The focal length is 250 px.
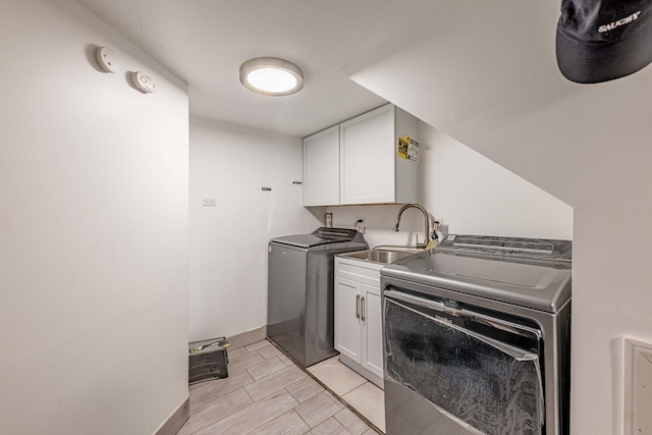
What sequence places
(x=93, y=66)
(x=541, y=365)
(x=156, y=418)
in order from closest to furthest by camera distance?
(x=541, y=365), (x=93, y=66), (x=156, y=418)

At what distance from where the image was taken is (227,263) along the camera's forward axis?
245 centimetres

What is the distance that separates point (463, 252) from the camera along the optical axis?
1.60 m

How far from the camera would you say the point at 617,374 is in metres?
0.68

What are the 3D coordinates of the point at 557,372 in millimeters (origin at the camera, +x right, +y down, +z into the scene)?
(780, 521, 825)

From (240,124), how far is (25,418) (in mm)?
2343

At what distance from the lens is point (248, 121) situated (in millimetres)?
2428

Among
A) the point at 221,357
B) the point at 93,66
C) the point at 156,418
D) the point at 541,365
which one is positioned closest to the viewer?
the point at 541,365

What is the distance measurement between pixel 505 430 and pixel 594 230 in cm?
81

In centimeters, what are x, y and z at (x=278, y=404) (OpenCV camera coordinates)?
(-33, 131, 171)

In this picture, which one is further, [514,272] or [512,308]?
[514,272]

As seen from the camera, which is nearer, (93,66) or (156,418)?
(93,66)

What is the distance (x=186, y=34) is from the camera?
4.03ft

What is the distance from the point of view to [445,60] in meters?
0.98

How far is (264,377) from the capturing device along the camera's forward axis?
2.00m

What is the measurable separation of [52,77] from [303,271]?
5.90 feet

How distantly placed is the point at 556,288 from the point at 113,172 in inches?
75.2

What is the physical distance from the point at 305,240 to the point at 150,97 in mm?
1570

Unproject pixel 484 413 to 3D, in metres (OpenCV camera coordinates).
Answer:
(0.64, 0.79, 0.99)

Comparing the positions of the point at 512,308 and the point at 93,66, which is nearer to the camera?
the point at 512,308

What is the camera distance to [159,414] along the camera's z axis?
1.37m

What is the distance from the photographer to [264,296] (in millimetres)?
2680

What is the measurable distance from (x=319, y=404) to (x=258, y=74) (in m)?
2.24
